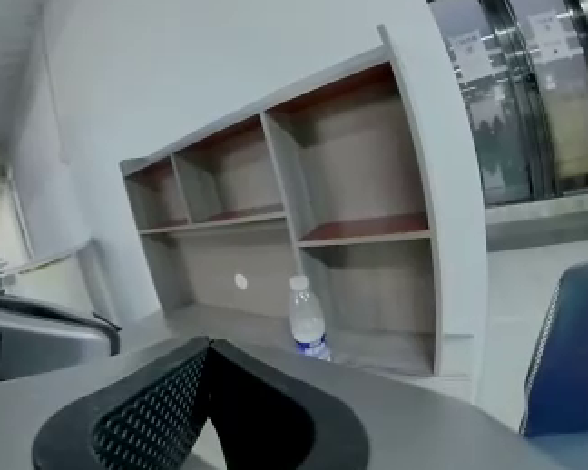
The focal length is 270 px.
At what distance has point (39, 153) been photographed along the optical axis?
1.551m

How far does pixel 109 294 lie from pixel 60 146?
40.80 inches

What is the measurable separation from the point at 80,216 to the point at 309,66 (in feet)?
5.261

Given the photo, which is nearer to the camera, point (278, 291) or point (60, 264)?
point (278, 291)

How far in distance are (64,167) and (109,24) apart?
1036 mm

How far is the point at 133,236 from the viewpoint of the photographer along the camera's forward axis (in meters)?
1.074

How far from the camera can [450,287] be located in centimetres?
56.0

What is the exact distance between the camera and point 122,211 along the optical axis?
1064 millimetres

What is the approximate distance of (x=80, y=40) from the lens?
86.9 cm

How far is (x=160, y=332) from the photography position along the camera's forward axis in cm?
79.6

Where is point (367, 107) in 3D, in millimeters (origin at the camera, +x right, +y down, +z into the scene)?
(155, -246, 525)

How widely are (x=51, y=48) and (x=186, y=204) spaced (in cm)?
166.4

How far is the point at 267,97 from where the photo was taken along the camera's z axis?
0.599 metres

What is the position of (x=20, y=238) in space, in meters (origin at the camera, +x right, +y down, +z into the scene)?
(-4.206, 0.188, 2.944)

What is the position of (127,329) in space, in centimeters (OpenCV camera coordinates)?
(-56.5, 35.5, 83.6)

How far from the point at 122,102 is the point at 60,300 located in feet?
3.107

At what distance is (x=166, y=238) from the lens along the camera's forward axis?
0.917 meters

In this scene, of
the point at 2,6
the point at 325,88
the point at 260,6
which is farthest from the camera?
the point at 2,6

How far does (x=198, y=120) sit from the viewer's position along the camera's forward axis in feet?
2.333

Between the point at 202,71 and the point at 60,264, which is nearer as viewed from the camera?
the point at 202,71

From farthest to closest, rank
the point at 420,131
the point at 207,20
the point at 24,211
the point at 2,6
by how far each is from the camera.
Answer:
the point at 24,211
the point at 2,6
the point at 207,20
the point at 420,131

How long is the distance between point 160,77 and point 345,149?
0.640 meters

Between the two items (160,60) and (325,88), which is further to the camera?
(160,60)
